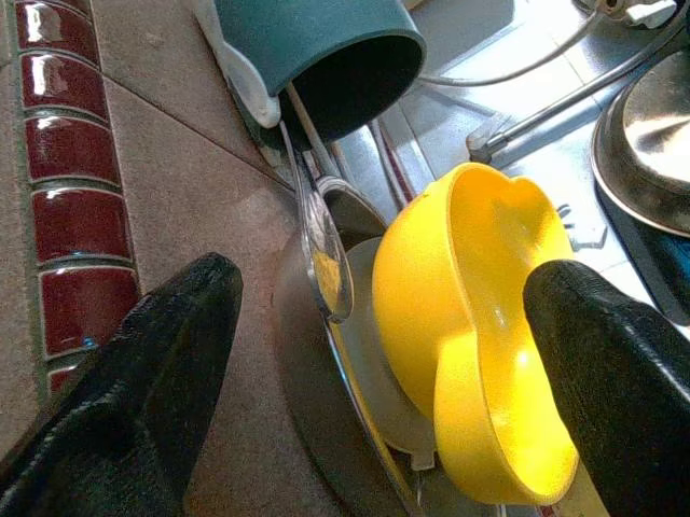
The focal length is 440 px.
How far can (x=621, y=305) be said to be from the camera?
0.074 meters

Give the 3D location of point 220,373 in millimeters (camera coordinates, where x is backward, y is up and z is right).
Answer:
(-87, -24, -25)

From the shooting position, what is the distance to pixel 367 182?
596 millimetres

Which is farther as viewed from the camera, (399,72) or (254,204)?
(399,72)

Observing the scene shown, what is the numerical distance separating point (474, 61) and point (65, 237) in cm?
69.1

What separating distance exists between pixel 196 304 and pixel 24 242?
54 millimetres

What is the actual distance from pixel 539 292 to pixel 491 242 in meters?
0.129

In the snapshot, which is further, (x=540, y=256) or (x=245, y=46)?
(x=540, y=256)

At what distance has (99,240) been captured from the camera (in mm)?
102

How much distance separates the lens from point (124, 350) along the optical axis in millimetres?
63

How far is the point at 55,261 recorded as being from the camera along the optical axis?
0.096 m

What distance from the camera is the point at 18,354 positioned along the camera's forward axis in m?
0.090

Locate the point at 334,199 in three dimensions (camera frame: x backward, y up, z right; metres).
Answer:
(-0.208, 0.026, -0.005)

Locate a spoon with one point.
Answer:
(325,260)

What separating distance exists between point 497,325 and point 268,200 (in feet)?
0.412

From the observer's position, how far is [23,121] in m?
0.112

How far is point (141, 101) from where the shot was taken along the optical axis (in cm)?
13.9

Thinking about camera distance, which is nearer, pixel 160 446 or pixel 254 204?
pixel 160 446
